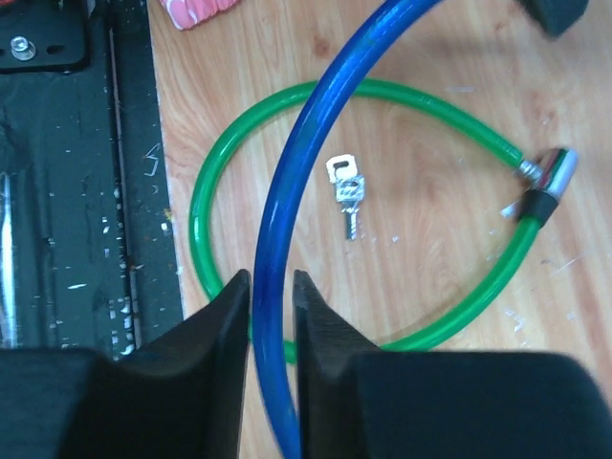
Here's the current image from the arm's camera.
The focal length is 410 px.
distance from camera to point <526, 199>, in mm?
Point <526, 199> sits about 278 mm away.
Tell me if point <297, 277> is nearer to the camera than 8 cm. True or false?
False
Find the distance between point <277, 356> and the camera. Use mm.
I'd estimate 139 mm.
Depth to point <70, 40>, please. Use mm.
Point <70, 40> sits about 253 mm away.
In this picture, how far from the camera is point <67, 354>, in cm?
Point <67, 354> sits about 3.3 cm away.
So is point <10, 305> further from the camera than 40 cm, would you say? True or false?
False
